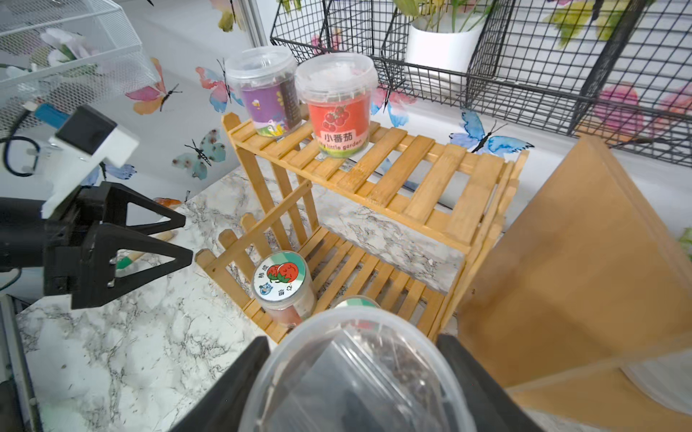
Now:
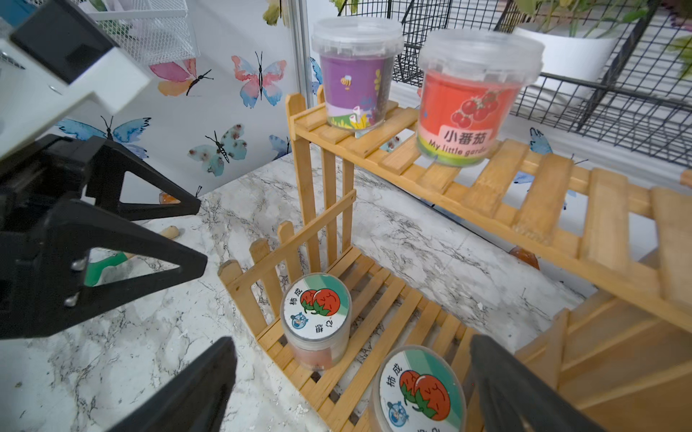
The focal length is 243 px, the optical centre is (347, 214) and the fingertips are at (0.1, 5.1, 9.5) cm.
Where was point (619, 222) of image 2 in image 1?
[439, 184]
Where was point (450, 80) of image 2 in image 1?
[310, 103]
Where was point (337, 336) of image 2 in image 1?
[296, 296]
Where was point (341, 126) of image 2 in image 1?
[265, 135]
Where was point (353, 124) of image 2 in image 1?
[272, 132]
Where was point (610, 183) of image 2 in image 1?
[451, 155]
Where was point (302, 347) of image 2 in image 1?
[270, 308]
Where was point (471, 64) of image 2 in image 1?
[318, 92]
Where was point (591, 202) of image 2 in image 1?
[430, 171]
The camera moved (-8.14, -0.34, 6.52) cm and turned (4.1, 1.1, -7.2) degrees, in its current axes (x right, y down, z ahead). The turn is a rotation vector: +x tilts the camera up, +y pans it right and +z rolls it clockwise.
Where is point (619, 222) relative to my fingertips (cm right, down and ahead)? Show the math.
Same point in image 1: (439, 184)
Lens distortion: small
Corrected for the turn = (439, 184) rotated by (-4.1, -1.1, 7.2) degrees = (435, 213)
Parallax in x = 435 - 619 = -184 px
Pixels from centre = 435 - 347 = 88 px
Depth = (focal length * move right - pixels from centre * move ahead) / parallax = (243 * (-8.14) - 88 * 6.52) / (-184) = (-1978.02 - 573.76) / (-184) = -2551.78 / (-184) = 13.9 cm
Right of the camera ≈ 15.7 cm
Down from the camera ≈ 0.4 cm
From the fingertips = (right, down, depth) - fingertips = (15.7, 0.4, 13.9) - (0.1, 5.1, 9.5) = (15.6, -4.7, 4.4) cm
Would the fingertips close on that exact spot? no
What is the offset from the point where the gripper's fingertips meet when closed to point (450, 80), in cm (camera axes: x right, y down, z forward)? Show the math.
Same point in image 1: (310, 103)
Lens distortion: small
Corrected for the turn = (310, 103) rotated by (-4.1, -1.1, 7.2) degrees = (319, 119)
Parallax in x = 319 - 450 = -131 px
Pixels from centre = 319 - 347 = -28 px
Depth = (focal length * move right - pixels from centre * move ahead) / parallax = (243 * (-8.14) - (-28) * 6.52) / (-131) = (-1978.02 - (-182.56)) / (-131) = -1795.46 / (-131) = 13.7 cm
Right of the camera ≈ 5.8 cm
Down from the camera ≈ -7.1 cm
From the fingertips = (right, down, depth) - fingertips = (5.8, -7.1, 13.7) - (0.1, 5.1, 9.5) = (5.7, -12.2, 4.2) cm
Would the fingertips close on that exact spot? no
